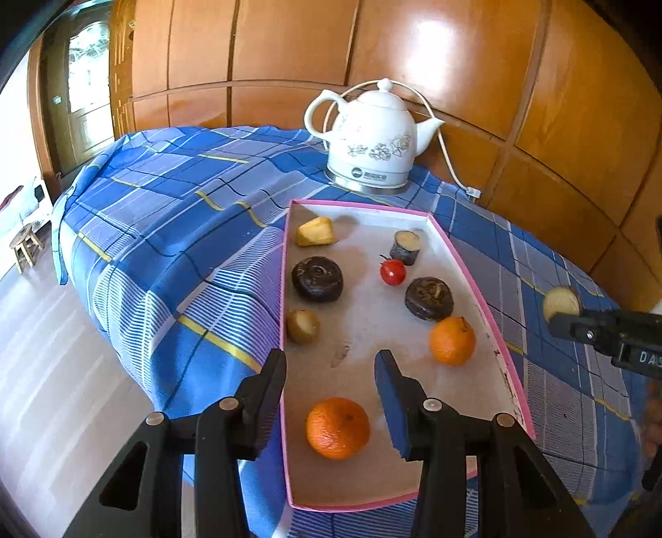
Tell me how far into the scene point [481, 204] sits, measured from the camera. Measure in millimeters. -> Its depth is about 491 mm.
If you measured from the camera, would point [491, 415] or point [295, 444] be closer? -> Point [295, 444], by the look of it.
depth of point [432, 445]
Measure in millimeters. -> 57 mm, roughly.
Is the camera closer to point [228, 260] than to point [380, 222]? Reply YES or NO. -> YES
How much distance separates the camera from point [463, 482] in millimeters? -> Around 41 mm.
From point [295, 444], how far is point [463, 482] in millimeters? -> Roughly 127 mm in a straight line.
How far apart are point [491, 415] and point [481, 204] in real space, point to point in millimeters? -> About 494 mm.
